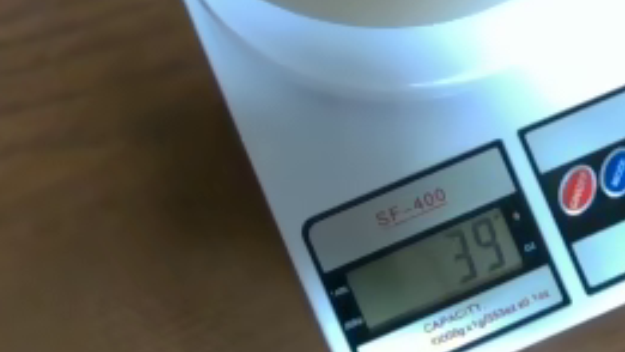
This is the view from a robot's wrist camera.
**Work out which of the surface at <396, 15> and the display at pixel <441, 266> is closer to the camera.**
The surface at <396, 15>, it seems.

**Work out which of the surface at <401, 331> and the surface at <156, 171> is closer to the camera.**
The surface at <401, 331>, it seems.

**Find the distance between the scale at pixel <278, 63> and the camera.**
244 mm.

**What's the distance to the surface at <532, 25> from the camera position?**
The depth is 245 mm.

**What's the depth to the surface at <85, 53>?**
That's 284 mm.

